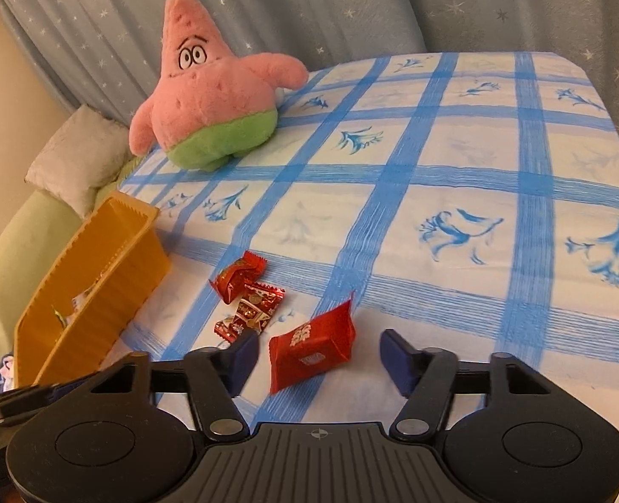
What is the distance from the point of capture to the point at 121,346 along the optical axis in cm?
27.5

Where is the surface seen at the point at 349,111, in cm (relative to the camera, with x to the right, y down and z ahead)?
(4.9, -17.5, 36.9)

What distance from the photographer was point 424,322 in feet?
0.560

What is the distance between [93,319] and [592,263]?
0.398 metres

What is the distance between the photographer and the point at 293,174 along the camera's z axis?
321mm

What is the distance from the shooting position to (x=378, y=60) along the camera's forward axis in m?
0.462

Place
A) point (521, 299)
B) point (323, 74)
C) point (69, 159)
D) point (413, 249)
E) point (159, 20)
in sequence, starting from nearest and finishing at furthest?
point (521, 299), point (413, 249), point (323, 74), point (159, 20), point (69, 159)

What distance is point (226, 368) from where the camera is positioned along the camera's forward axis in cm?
9.7

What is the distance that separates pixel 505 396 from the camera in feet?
0.196

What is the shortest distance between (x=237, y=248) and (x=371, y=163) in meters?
0.145

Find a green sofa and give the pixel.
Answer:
(30, 237)

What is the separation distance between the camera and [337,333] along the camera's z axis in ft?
0.532

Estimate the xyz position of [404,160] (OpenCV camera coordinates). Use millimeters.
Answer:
(84, -81, 265)

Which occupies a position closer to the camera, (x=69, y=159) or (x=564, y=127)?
(x=564, y=127)

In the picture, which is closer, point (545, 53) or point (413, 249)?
point (413, 249)

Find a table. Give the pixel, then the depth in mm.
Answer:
(468, 186), 216 mm

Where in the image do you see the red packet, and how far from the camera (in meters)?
[311,350], 0.161 meters

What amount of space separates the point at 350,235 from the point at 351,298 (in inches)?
2.09

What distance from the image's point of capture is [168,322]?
0.265 meters

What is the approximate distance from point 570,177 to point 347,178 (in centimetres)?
19.5
